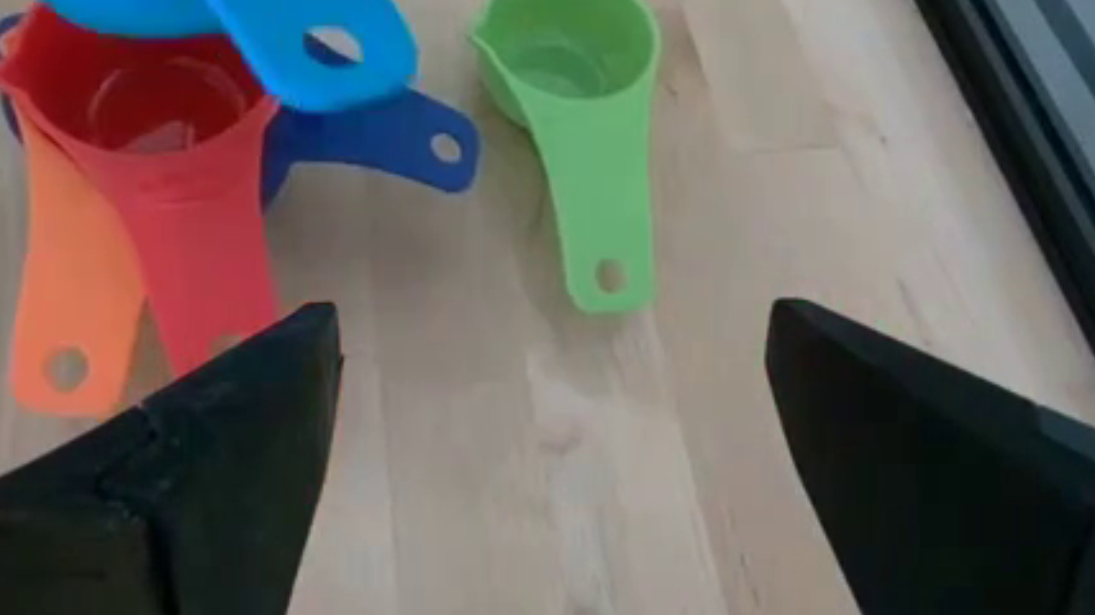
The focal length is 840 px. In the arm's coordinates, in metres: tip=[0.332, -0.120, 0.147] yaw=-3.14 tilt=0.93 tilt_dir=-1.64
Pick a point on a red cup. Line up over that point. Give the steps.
Red cup: at (155, 111)
Spot straight below the gripper: (452, 547)
Gap right in the picture ≈ -0.101 m
Gap up in the picture ≈ 0.121 m
Picture right, in the arm's axes = (cos(yaw), sin(yaw)) = (cos(-3.14), sin(-3.14)) = (-1.000, -0.002)
Picture up, in the arm's axes = (-sin(yaw), cos(yaw)) = (0.002, -1.000)
Move = gap right × picture right + gap up × picture up = -0.101 × (-1.000, -0.002) + 0.121 × (0.002, -1.000) = (0.101, -0.121) m
New position = tip + move = (0.332, -0.120) + (0.101, -0.121) = (0.433, -0.241) m
Length of the move = √(0.101² + (-0.121)²) = 0.158 m
Already lined up (within 0.02 m)? 0.158 ≥ 0.02, so no
